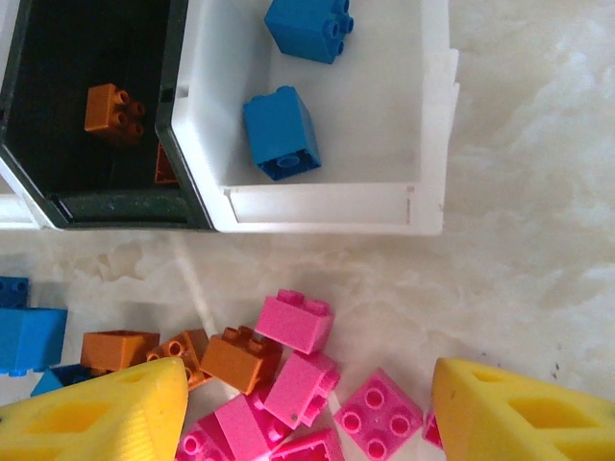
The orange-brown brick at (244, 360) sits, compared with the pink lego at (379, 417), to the left in the photo.
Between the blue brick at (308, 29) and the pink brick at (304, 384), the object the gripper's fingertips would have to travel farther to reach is the blue brick.
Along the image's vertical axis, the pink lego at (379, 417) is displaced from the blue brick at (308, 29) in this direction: down.
